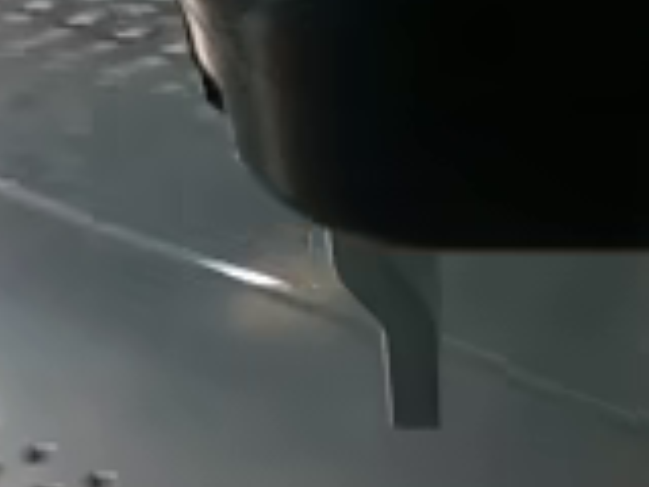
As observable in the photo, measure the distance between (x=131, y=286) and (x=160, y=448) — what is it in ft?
0.187

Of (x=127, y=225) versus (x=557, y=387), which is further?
(x=127, y=225)

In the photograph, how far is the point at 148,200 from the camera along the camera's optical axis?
0.381 meters

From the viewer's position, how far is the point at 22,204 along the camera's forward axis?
0.390 metres

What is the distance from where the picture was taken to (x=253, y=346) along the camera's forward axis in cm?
33.7

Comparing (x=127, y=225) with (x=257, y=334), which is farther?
(x=127, y=225)

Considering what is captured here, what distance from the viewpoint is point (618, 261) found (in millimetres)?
332

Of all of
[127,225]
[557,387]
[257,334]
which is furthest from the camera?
[127,225]

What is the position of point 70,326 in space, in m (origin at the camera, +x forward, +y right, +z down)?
(0.355, -0.070, 0.024)

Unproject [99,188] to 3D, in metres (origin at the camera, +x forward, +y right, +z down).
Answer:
(0.388, -0.068, -0.016)

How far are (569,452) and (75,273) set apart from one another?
0.509 ft

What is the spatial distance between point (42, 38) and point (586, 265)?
211 millimetres

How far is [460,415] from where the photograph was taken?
310 mm

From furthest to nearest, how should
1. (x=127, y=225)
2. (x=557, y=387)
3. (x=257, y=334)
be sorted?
1. (x=127, y=225)
2. (x=257, y=334)
3. (x=557, y=387)

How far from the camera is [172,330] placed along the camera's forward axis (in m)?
0.347

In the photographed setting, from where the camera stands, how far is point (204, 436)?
0.322 metres

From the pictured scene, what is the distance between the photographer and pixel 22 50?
439 mm

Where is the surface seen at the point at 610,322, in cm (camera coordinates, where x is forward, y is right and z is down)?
(31.9, 7.5, 2.1)

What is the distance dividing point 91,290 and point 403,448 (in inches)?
4.28

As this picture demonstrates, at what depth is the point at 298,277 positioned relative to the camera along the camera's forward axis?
351 millimetres

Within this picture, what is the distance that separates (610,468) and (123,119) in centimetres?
19.8

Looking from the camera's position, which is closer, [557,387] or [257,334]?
[557,387]

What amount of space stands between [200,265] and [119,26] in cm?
11.5
